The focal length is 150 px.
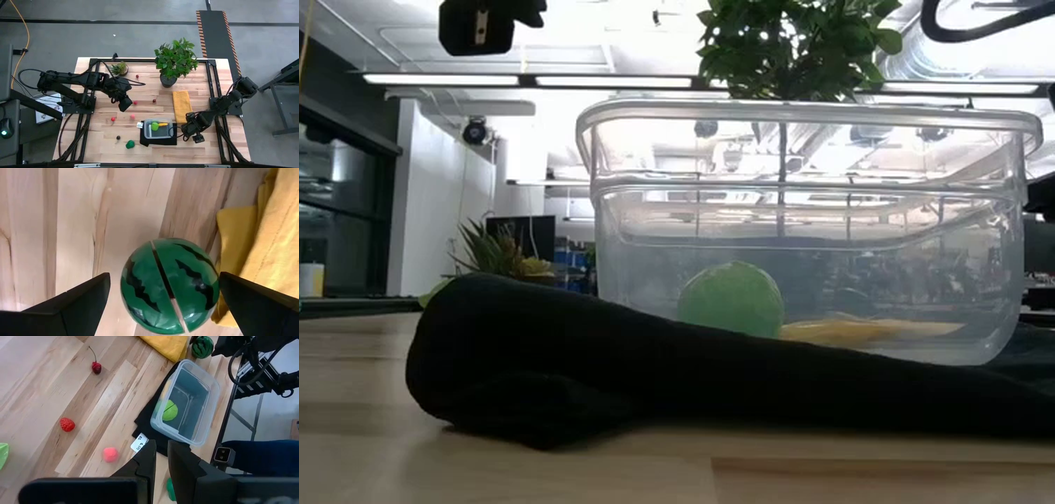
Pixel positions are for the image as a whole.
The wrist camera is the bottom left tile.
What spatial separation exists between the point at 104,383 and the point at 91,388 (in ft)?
0.099

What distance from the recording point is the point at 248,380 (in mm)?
660

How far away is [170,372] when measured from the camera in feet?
1.393

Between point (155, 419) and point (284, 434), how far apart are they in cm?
295.6

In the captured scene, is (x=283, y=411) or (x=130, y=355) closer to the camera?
(x=130, y=355)

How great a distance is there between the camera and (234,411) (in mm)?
1830

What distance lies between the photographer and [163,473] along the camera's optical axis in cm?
37.8

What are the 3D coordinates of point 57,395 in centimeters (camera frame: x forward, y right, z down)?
(28.9, -18.0, -5.0)

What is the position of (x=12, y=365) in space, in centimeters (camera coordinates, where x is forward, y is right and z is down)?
(26.2, -24.1, -9.8)

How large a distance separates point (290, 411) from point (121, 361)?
10.831 feet

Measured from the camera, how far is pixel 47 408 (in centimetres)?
28.0

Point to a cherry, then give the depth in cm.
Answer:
[96,367], 31.5 cm

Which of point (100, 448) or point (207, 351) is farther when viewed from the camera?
point (207, 351)

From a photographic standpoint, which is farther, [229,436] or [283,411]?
[283,411]

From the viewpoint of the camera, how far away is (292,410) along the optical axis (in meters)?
2.592

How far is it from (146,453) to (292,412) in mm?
3495

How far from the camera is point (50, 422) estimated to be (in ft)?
0.918

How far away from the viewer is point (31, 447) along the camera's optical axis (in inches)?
10.33
